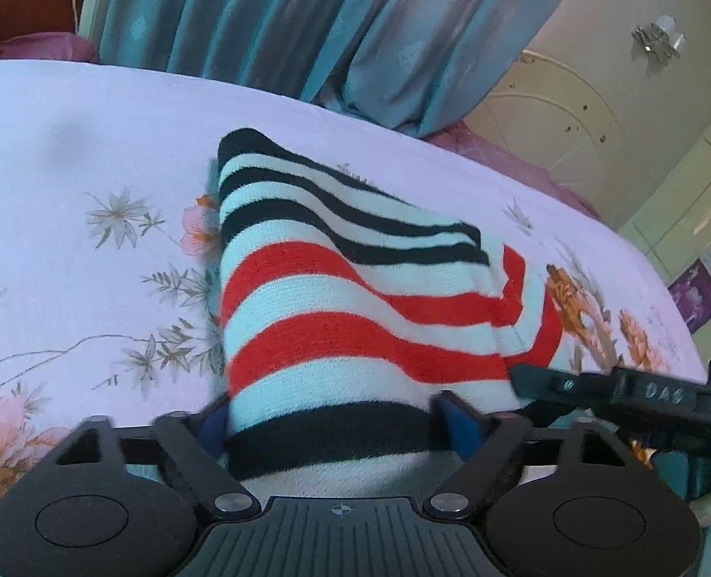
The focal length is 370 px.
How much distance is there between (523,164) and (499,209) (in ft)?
4.63

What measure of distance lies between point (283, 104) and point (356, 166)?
12.5 cm

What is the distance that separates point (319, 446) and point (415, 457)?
0.107ft

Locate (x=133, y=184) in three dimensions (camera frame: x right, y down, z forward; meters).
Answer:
(-0.147, -0.072, 0.207)

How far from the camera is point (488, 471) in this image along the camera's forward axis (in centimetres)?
7.0

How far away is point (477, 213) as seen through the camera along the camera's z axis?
0.41 m

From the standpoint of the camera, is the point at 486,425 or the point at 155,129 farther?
the point at 155,129

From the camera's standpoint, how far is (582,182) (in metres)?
1.82

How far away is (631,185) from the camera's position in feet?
6.19

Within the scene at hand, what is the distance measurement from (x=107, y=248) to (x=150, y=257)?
0.03m

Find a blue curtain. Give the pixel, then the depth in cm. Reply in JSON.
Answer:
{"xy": [268, 23], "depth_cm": 99.2}

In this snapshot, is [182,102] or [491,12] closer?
[182,102]

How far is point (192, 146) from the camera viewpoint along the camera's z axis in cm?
26.0

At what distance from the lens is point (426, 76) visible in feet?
3.87

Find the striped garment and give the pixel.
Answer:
[341,282]

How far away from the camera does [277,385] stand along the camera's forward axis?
0.364 ft

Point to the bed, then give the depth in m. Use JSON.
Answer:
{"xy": [72, 154], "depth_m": 0.202}

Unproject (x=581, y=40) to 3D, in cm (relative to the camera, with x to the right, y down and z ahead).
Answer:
(104.4, -115.0, 115.3)

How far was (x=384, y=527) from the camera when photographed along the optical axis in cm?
5.4

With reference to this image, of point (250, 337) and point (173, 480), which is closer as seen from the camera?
point (173, 480)
